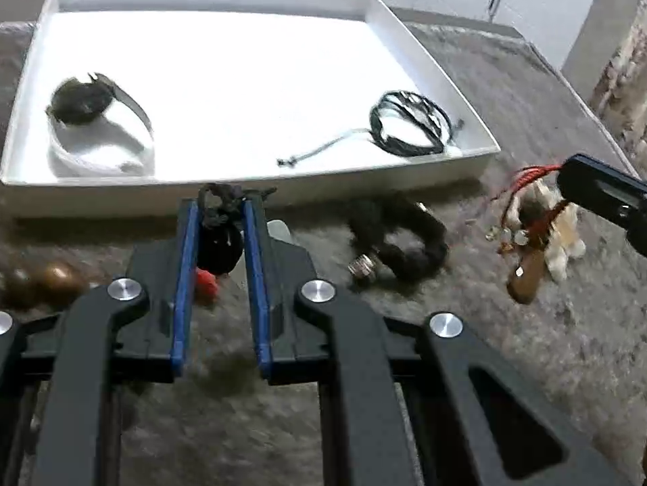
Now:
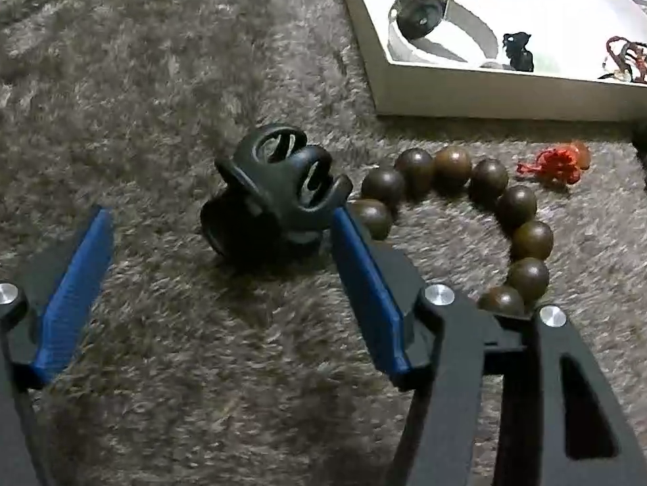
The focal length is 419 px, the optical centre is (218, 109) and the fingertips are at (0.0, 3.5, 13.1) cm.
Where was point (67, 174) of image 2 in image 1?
out of view
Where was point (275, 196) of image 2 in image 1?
out of view
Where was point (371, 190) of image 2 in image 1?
out of view
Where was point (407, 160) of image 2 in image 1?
[11, 275]
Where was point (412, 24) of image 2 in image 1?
[77, 111]
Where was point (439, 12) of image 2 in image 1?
[105, 99]
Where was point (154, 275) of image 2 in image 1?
out of view
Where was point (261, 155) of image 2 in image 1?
out of view
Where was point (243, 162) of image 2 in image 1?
out of view
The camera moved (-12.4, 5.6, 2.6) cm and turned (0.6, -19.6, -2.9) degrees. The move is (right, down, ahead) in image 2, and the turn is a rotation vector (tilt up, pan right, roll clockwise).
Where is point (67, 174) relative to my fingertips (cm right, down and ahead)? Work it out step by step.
In image 1: out of view, so can't triangulate
Depth by eye ≈ 18.9 cm
Right of the camera ≈ -7.2 cm
Down from the camera ≈ 3.1 cm
From the fingertips = (right, down, depth) − fingertips = (-7.2, 3.1, 18.9) − (0.0, 3.5, 13.1) = (-7.2, -0.4, 5.8) cm
Is that point where the fingertips would close? no
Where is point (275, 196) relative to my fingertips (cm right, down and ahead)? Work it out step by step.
In image 1: out of view, so can't triangulate
Depth by eye ≈ 14.1 cm
Right of the camera = (x − centre x) × depth / focal length = (275 − 218) × 14.1 / 419 = 1.9 cm
Down from the camera = (y − centre y) × depth / focal length = (196 − 109) × 14.1 / 419 = 2.9 cm
From the fingertips = (right, down, depth) − fingertips = (1.9, 2.9, 14.1) − (0.0, 3.5, 13.1) = (1.9, -0.6, 1.0) cm
Is that point where the fingertips would close? maybe
